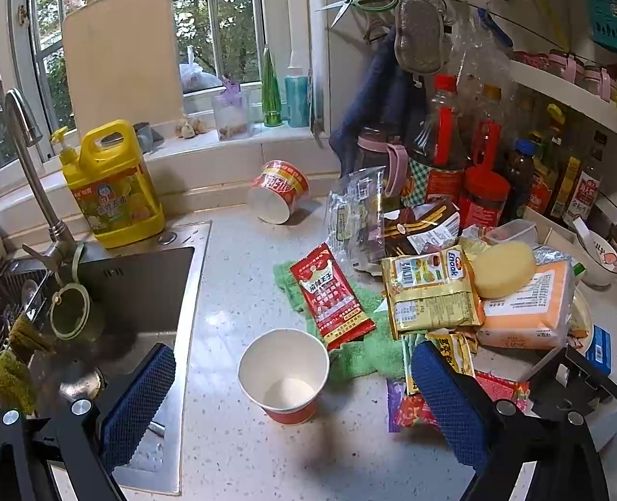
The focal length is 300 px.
> the depth at the yellow packet @ <431, 289> (mm)? Answer in JSON.
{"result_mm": 286}
> From this vantage point, how far off is the yellow jug @ <116, 189> (mm)? Answer in JSON.
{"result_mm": 394}
> Depth-wise, which is further back, the orange bag @ <526, 309> or the point at <506, 89>? Answer in JSON.
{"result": "point at <506, 89>"}
> Depth estimate for the paper cup @ <283, 375>, please. Measure in mm. Answer in JSON.
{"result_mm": 279}
> From where the camera sits, does the green cloth @ <359, 337> lie nearer than the sink @ <135, 289>? Answer in JSON.
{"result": true}
> Could you check if the counter @ <245, 481> is closer to the camera than 79 millimetres? Answer in JSON.
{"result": false}
